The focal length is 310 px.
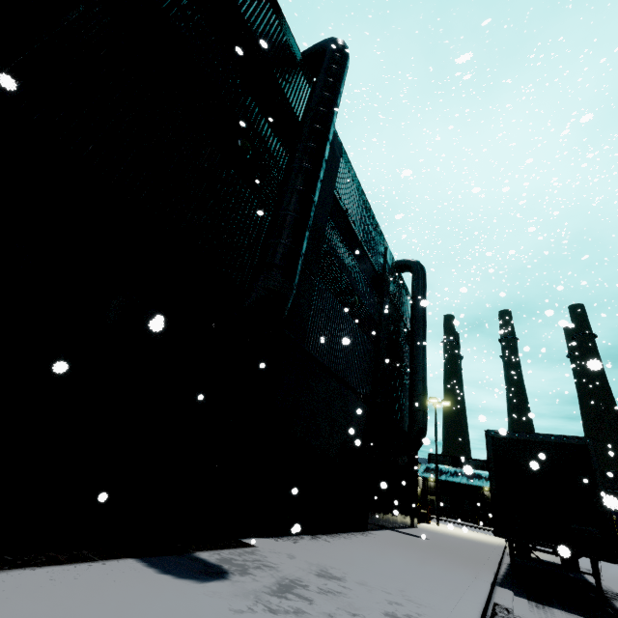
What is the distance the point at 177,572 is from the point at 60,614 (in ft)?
5.73

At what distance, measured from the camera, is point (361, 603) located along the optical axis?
432cm

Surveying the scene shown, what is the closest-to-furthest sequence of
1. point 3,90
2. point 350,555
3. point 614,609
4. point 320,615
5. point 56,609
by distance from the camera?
1. point 56,609
2. point 320,615
3. point 3,90
4. point 350,555
5. point 614,609

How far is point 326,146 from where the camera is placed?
8508mm

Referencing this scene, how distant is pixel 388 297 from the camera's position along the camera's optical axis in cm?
1844

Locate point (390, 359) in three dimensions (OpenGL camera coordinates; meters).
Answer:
(4.82, -2.99, -18.23)

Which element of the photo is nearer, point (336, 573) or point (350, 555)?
point (336, 573)

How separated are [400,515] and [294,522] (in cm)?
1112

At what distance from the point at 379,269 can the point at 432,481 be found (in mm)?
57998

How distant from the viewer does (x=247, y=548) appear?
594 cm

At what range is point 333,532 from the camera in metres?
10.2

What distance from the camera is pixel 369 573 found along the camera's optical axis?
600 cm

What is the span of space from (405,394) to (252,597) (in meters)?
18.1

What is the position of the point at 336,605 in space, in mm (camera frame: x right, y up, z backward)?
(358, -3863, -4020)

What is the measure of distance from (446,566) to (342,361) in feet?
22.2

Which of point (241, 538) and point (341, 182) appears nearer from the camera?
point (241, 538)

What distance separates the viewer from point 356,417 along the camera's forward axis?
13.1 meters

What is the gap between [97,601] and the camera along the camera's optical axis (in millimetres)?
2936

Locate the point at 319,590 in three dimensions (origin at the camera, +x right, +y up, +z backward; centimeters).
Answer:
(15, -406, -445)

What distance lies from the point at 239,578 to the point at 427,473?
63.1 metres

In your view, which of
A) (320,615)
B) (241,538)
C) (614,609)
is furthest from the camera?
(614,609)

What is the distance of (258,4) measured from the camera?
9734 millimetres

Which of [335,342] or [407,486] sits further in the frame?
[407,486]
